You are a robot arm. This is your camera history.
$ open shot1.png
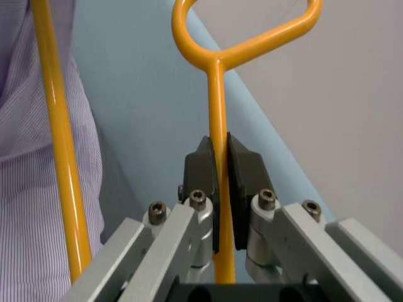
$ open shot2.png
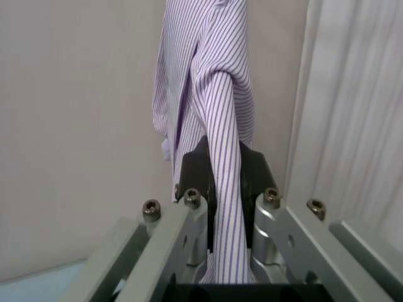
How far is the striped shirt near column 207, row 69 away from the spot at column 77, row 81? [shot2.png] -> Around 501 mm, point to point.
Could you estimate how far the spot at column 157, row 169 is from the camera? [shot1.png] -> It's 599 mm away.
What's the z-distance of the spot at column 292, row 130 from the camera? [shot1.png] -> Somewhere near 577 mm.
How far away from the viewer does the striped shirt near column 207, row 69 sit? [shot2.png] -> It's roughly 129 mm from the lens.
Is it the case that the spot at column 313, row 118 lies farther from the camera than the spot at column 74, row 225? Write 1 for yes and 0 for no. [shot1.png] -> 1
